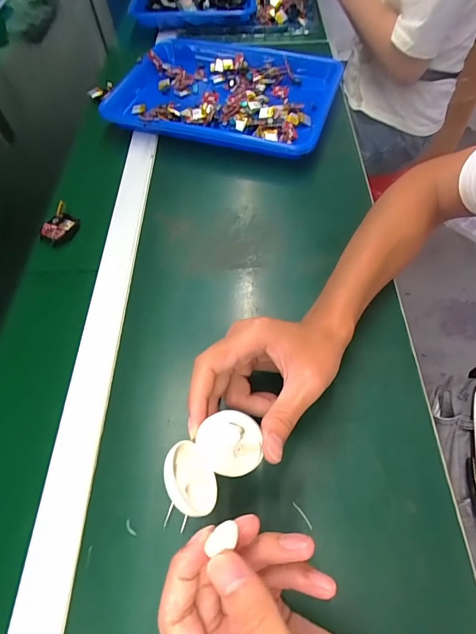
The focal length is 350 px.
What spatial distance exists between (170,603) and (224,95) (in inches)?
24.88

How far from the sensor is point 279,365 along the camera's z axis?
0.869 ft

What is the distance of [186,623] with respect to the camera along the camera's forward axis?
0.182m

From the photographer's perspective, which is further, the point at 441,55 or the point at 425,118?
the point at 425,118

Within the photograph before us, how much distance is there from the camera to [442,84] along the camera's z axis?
77.4 centimetres

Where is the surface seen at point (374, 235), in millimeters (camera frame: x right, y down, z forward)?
(140, -83, 363)

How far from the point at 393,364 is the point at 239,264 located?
0.197 m

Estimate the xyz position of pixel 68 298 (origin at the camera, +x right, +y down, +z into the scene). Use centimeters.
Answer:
(-20.5, -2.3, 43.0)

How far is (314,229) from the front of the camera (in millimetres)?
451

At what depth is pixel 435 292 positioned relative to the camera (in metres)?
1.250

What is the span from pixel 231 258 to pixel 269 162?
0.173 m

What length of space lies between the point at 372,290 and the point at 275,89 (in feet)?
1.360

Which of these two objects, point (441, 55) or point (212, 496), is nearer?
point (212, 496)

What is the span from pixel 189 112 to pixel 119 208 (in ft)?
0.631

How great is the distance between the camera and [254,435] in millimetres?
234

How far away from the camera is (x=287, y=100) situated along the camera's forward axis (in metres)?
0.551

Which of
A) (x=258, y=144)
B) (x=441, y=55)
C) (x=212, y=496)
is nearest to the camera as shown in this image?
(x=212, y=496)

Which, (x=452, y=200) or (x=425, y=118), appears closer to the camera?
(x=452, y=200)

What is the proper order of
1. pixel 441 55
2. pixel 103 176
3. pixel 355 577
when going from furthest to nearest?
1. pixel 441 55
2. pixel 103 176
3. pixel 355 577

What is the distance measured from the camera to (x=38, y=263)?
0.430m

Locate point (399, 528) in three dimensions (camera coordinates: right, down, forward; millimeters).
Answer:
(129, 169, 283)

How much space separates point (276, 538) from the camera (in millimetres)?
196

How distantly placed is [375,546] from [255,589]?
16.0 cm
